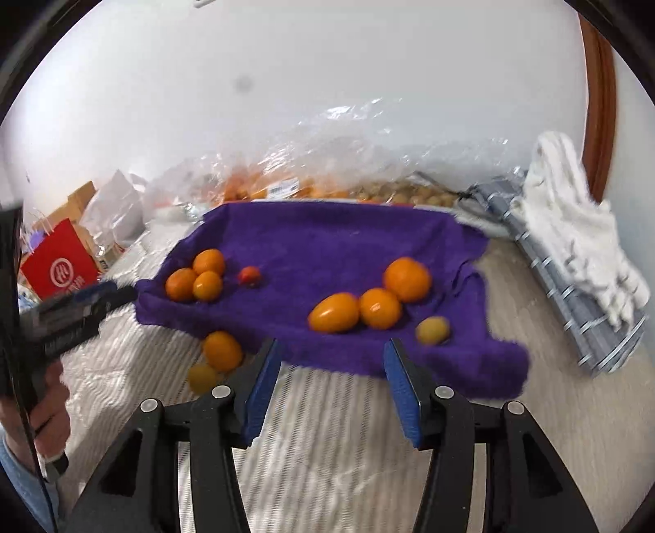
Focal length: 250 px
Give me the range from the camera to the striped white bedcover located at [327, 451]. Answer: Somewhere near 0.144 meters.
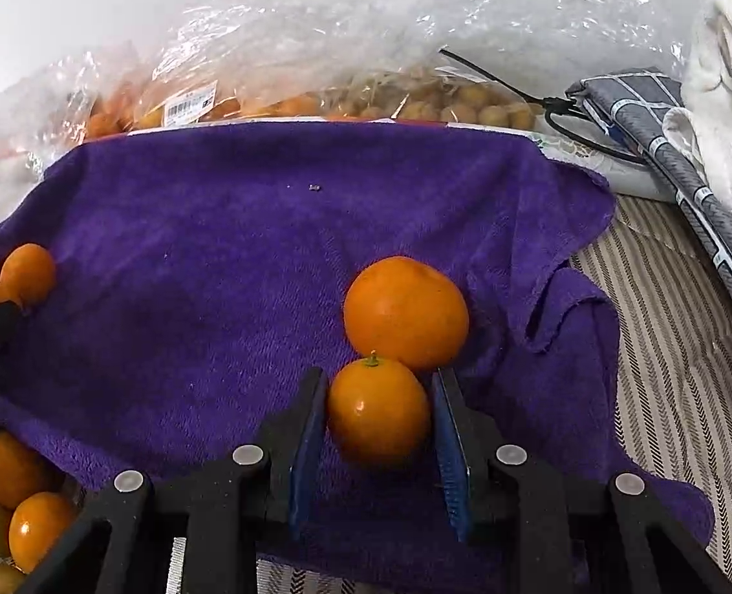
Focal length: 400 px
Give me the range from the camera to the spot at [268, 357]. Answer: Somewhere near 0.153 meters.
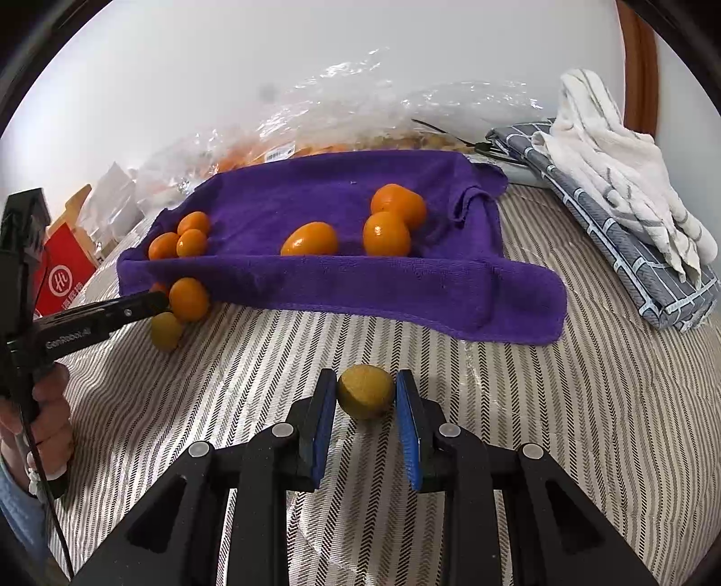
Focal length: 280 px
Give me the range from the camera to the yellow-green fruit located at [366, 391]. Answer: Somewhere near 0.110 meters.
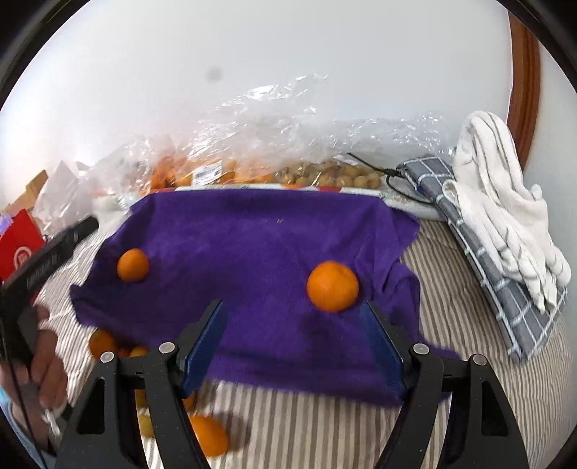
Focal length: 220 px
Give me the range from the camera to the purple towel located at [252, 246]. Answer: Somewhere near 0.246 meters.
